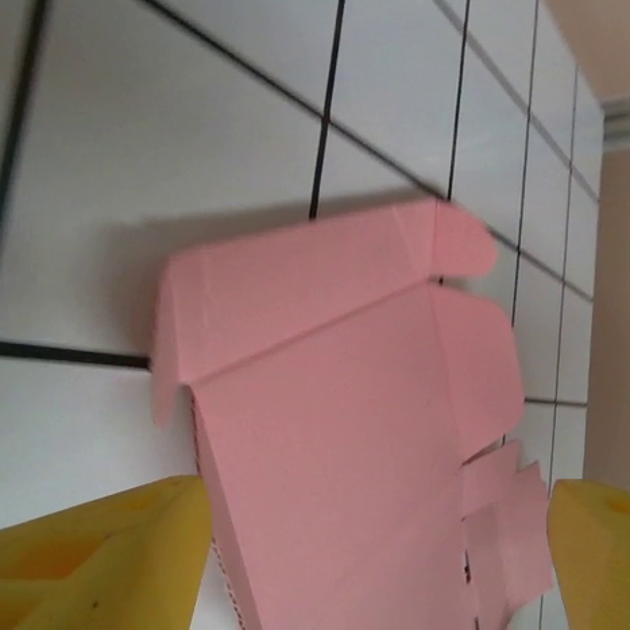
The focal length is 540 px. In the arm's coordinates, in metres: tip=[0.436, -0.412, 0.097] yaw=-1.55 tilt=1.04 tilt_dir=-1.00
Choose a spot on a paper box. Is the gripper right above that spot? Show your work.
Paper box: at (348, 379)
Spot straight below the gripper: (117, 437)
Offset right in the picture ≈ 0.096 m
Offset up in the picture ≈ 0.006 m
Picture right, in the arm's axes = (cos(yaw), sin(yaw)) = (cos(-1.55), sin(-1.55)) = (0.021, -1.000)
Picture up, in the arm's axes = (-sin(yaw), cos(yaw)) = (1.000, 0.021)
Move = offset right × picture right + offset up × picture up = 0.096 × (0.021, -1.000) + 0.006 × (1.000, 0.021) = (0.008, -0.096) m
Target = tip + move = (0.436, -0.412) + (0.008, -0.096) = (0.444, -0.508) m
Distance to move = √(0.008² + (-0.096)²) = 0.096 m
Lined up (within 0.02 m)? 0.096 ≥ 0.02, so no
